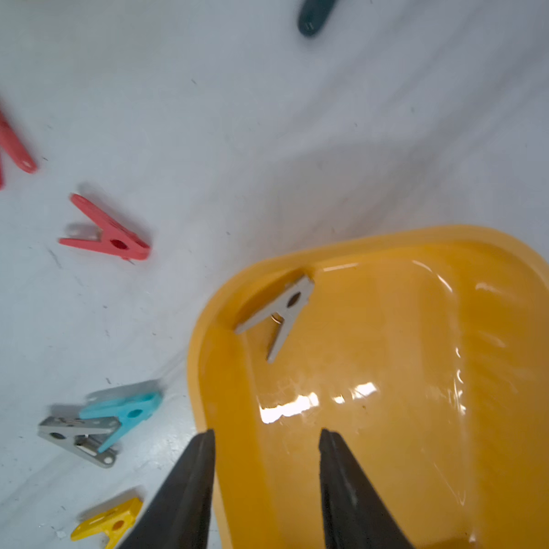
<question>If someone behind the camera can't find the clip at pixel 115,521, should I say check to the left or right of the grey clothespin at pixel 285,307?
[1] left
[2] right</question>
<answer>[1]</answer>
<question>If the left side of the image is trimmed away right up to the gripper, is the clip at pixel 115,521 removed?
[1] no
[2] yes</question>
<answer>[2]</answer>
